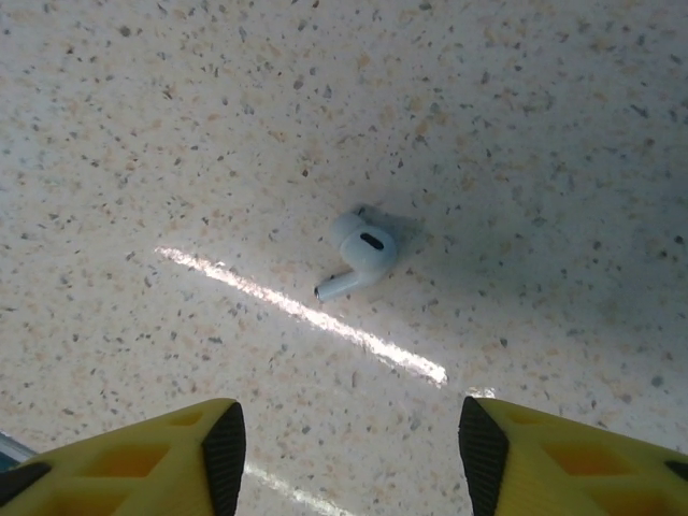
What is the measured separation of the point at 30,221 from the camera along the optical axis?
6.48 inches

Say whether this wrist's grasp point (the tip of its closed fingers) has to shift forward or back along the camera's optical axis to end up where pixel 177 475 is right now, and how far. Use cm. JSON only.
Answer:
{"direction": "back", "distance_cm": 3.3}

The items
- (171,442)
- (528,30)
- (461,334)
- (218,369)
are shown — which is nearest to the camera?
(171,442)

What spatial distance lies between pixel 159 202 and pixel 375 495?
0.135 metres

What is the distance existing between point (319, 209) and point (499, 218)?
0.056 metres

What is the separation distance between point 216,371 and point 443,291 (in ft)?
0.300

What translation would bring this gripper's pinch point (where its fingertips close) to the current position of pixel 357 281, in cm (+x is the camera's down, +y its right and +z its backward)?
(-2.8, 0.2, -4.5)

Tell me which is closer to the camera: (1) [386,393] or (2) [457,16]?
(2) [457,16]

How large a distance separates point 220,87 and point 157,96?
2.4 centimetres

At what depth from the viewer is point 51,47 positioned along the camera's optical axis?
0.145 metres

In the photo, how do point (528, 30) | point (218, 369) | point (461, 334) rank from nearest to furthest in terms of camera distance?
point (528, 30)
point (461, 334)
point (218, 369)

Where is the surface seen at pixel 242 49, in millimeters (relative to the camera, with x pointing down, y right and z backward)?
(-67, -32, -131)

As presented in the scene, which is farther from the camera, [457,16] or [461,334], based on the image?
[461,334]

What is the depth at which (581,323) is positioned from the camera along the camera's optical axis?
129mm

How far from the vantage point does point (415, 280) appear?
137 millimetres

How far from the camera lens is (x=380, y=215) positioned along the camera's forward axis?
0.134m

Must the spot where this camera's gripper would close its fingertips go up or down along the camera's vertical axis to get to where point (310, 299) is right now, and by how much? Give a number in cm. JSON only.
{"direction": "up", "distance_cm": 2.2}

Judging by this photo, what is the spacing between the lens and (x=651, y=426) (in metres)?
0.131

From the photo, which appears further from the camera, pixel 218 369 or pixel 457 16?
pixel 218 369

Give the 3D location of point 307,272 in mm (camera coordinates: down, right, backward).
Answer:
(3, -13, -144)

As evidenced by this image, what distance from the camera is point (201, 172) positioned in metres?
0.144

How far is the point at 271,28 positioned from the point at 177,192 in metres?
0.063

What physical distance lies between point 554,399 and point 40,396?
0.211 m

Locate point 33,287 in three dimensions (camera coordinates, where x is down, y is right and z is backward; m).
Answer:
(0.010, -0.129, -0.172)

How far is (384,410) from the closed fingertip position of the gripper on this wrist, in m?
0.061

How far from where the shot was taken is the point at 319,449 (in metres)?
0.160

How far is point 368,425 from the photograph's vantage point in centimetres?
15.3
